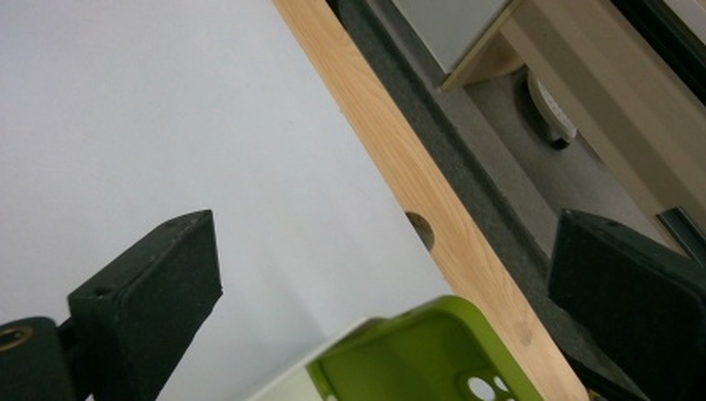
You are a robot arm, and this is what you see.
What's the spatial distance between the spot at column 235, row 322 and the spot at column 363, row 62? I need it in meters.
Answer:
0.352 metres
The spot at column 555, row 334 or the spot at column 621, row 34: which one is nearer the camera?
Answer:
the spot at column 621, row 34
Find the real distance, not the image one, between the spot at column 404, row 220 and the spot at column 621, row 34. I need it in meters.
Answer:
1.091 metres
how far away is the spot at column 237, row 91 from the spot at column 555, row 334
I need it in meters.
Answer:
1.297 metres
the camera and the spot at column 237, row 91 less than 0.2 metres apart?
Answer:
no
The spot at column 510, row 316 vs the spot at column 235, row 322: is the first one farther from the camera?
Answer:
yes
